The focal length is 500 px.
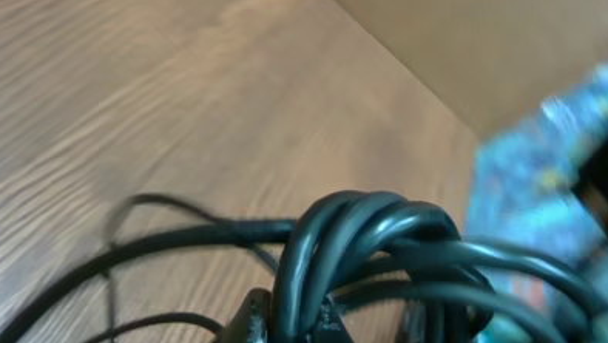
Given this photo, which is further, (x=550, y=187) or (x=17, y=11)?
(x=550, y=187)

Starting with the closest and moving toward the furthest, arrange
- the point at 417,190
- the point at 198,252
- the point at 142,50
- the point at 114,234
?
the point at 114,234
the point at 198,252
the point at 142,50
the point at 417,190

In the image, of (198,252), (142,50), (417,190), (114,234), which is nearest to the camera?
(114,234)

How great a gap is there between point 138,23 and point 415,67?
0.461m

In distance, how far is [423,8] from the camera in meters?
0.750

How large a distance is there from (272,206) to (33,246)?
0.728 feet

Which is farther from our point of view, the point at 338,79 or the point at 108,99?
the point at 338,79

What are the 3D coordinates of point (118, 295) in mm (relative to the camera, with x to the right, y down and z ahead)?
(-140, 93, 381)

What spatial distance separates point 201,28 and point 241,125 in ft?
0.447

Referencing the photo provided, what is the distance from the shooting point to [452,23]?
748 mm

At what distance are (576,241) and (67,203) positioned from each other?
2.806ft

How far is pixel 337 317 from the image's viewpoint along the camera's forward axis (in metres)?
0.083

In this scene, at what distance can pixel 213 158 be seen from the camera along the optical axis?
1.630ft

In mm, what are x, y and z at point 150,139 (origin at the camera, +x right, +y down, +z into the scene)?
(-143, -30, 464)

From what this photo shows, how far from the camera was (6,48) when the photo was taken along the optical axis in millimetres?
423

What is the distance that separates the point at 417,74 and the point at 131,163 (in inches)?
20.81

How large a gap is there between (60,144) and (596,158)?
1.261 ft

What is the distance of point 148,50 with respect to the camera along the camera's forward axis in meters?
0.516

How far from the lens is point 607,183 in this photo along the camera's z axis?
0.573 feet

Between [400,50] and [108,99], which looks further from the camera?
[400,50]

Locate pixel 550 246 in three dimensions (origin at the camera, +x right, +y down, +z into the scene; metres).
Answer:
(0.453, 0.137, 0.936)

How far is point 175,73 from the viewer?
0.522 meters

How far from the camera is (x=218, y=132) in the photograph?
0.518 metres
